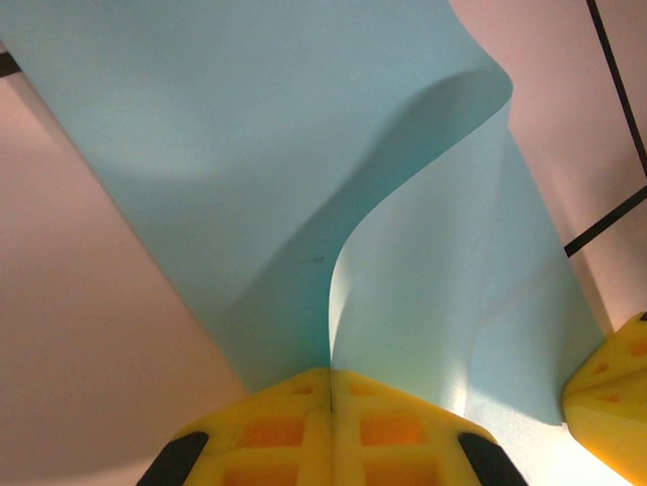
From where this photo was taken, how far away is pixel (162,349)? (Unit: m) 0.084m
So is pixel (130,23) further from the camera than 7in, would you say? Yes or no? No
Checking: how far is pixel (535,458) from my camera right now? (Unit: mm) 121mm
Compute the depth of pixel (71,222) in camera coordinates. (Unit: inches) 3.1in
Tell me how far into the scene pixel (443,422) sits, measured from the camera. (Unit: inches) 2.7in
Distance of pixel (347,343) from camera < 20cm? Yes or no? Yes
